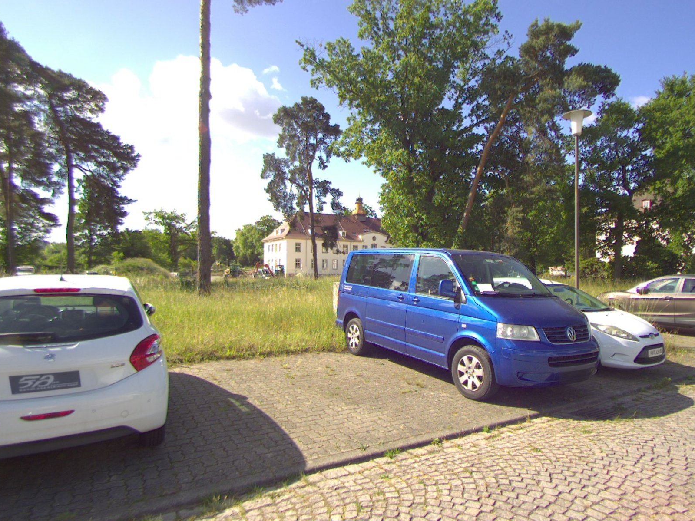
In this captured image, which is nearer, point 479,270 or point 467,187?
point 479,270

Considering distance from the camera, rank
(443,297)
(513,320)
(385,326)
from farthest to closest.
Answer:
(385,326)
(443,297)
(513,320)

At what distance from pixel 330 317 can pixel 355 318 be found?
5.12 feet

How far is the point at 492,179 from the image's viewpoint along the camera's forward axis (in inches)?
1525

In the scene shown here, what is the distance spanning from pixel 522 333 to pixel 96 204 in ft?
146

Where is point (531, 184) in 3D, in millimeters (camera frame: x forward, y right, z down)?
(32716, 14216, -5622)

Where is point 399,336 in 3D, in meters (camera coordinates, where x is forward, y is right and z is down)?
(6.57, 0.81, 1.12)

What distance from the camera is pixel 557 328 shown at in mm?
5283

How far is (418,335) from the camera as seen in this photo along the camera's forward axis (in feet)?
20.6

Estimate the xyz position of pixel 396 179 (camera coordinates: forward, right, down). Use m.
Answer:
(37.23, 4.29, -6.76)

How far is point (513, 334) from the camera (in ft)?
17.0

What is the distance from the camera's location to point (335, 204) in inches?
2040

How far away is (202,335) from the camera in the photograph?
7.93 m

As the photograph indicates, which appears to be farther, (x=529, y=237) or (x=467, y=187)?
(x=529, y=237)

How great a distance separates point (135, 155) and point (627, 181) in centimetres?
4807

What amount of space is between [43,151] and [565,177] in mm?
50810

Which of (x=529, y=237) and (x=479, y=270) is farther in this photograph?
(x=529, y=237)

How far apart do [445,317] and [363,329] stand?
2.25m

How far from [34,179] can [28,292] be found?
47825 millimetres

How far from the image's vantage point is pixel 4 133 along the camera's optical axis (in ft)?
117

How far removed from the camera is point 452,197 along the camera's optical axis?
3917cm

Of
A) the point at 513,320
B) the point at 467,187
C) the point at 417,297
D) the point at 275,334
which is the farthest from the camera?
the point at 467,187

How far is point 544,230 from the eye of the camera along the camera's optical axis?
5827 centimetres
